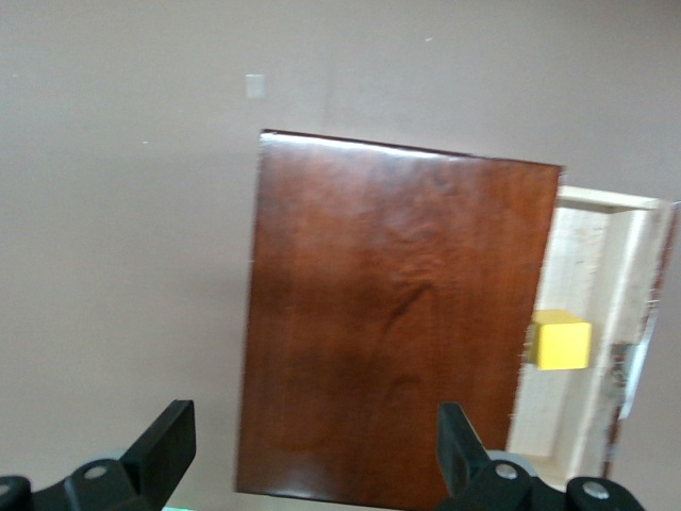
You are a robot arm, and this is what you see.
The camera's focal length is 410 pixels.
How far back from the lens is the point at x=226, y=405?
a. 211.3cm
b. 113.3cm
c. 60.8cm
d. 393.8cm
c. 60.8cm

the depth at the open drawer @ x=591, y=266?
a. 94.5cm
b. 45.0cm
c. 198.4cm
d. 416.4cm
b. 45.0cm

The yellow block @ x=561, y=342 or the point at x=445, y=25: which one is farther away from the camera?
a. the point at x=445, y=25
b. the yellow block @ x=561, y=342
a. the point at x=445, y=25

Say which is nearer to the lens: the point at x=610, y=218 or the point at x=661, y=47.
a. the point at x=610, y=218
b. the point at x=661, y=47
a. the point at x=610, y=218

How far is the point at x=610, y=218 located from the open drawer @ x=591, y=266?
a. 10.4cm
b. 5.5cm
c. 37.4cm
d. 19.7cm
b. 5.5cm

